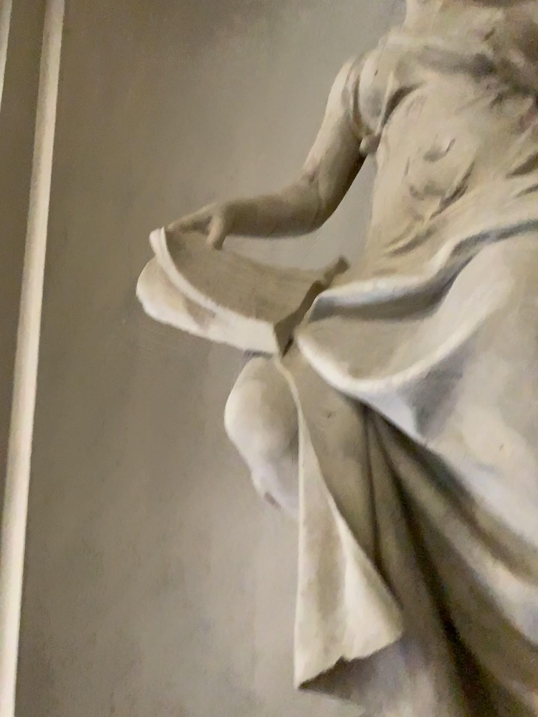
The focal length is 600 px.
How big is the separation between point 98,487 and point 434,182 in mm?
1709

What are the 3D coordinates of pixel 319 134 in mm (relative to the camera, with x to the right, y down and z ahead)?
(186, -836, 2256)

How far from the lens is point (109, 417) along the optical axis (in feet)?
8.27

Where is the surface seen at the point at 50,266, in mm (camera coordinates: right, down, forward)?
(-926, -381, 2527)

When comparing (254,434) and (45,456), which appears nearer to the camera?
(254,434)

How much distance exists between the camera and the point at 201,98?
3.10 metres

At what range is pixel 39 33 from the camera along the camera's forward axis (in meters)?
2.93

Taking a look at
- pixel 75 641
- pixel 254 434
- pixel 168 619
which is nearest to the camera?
pixel 254 434

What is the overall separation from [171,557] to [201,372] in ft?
2.61

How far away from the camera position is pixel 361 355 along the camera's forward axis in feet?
3.94

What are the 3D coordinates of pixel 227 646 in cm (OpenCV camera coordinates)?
(-17, 116, 238)

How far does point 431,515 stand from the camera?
1175 mm

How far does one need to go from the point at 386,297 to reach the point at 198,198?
1.90 meters

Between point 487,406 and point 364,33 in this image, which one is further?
point 364,33

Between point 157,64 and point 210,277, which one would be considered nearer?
point 210,277

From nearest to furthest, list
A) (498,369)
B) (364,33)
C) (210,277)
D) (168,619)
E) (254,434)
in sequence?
(498,369)
(254,434)
(210,277)
(168,619)
(364,33)

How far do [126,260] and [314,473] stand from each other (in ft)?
5.98

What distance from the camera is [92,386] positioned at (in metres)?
2.52

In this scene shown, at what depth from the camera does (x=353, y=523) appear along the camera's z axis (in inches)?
45.8

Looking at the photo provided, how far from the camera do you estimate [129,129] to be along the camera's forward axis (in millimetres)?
2939

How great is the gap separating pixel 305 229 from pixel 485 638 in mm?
1415

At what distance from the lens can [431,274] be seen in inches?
46.2

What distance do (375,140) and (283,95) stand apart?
3.82ft
